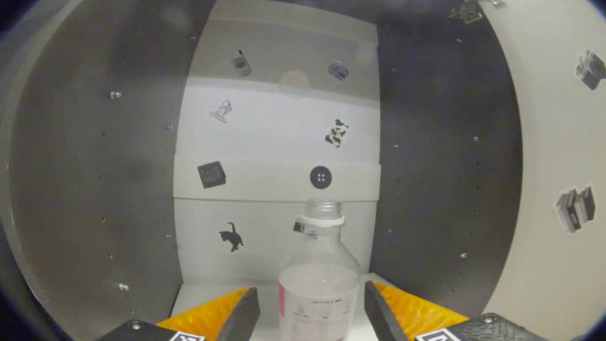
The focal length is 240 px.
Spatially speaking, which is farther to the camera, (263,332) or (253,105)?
(253,105)

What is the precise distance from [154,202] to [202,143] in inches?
5.54

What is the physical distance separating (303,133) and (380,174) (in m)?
0.17

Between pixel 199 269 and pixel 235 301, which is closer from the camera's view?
pixel 235 301

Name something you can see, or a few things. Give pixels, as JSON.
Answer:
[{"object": "open cabinet", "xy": [93, 182]}]

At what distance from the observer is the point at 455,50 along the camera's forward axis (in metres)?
0.24

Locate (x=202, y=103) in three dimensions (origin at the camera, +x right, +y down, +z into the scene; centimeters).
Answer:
(-16.4, -12.3, 34.3)

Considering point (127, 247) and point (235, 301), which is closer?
point (235, 301)

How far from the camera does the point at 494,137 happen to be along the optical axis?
0.665 feet

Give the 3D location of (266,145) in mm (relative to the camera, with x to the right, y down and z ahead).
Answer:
(-59, -46, 375)

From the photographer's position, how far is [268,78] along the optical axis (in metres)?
0.38

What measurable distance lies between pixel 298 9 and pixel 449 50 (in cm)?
32.4

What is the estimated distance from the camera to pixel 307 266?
0.15m

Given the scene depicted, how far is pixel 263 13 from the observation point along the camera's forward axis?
1.201ft

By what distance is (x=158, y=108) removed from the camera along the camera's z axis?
230 millimetres

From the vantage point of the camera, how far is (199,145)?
0.34 metres

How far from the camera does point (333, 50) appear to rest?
41.2 centimetres

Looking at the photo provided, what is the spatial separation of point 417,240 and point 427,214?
0.174ft
